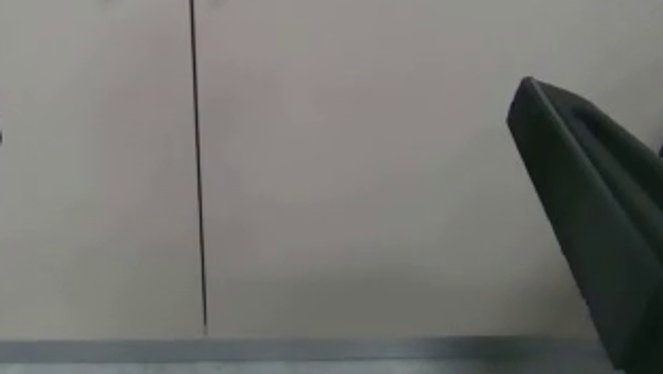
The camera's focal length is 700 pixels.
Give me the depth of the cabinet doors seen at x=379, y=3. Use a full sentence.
In this image, the depth of the cabinet doors seen at x=379, y=3 is roughly 523 millimeters.
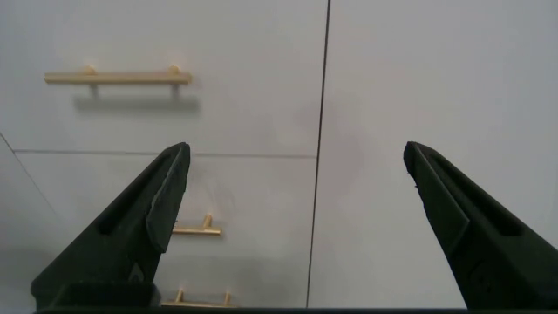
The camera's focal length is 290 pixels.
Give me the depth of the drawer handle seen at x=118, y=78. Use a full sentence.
In this image, the depth of the drawer handle seen at x=118, y=78 is roughly 258 millimeters.
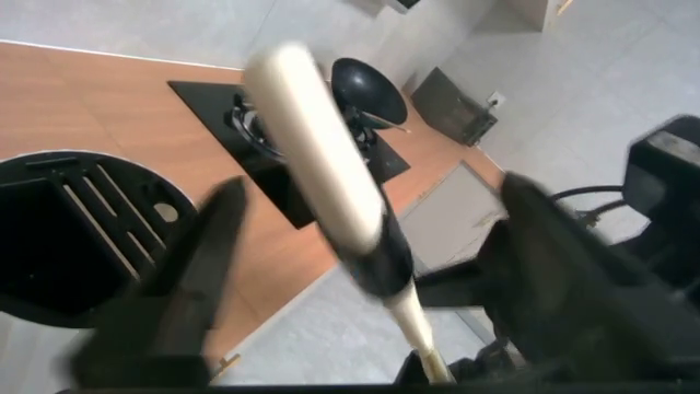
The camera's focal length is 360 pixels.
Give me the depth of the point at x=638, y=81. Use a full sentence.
In this image, the depth of the point at x=638, y=81 is roughly 1436 millimeters.
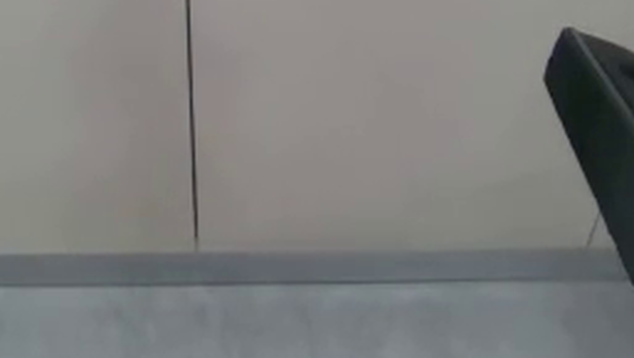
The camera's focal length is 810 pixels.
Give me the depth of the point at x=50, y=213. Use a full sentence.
In this image, the depth of the point at x=50, y=213 is roughly 798 millimeters.
